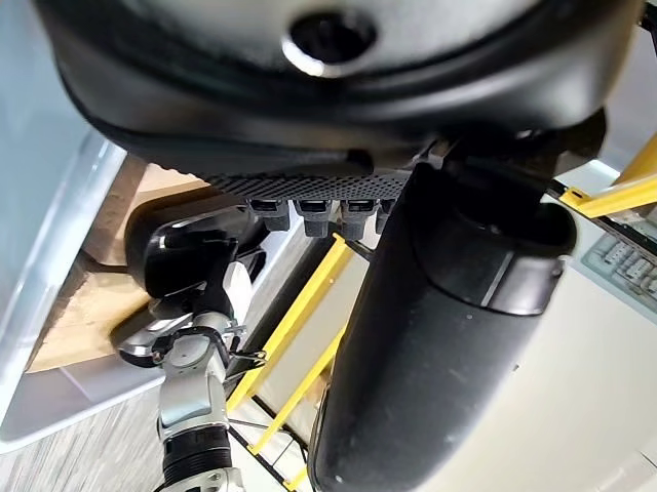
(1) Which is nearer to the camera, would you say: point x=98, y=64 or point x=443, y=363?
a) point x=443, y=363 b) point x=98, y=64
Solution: b)
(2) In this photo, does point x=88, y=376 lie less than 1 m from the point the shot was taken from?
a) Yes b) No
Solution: a)
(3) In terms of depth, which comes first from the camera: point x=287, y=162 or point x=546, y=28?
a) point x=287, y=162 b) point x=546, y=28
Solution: b)
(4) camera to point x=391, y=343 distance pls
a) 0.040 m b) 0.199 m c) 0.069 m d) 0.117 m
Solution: c)
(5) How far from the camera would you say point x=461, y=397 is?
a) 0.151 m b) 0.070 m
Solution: b)
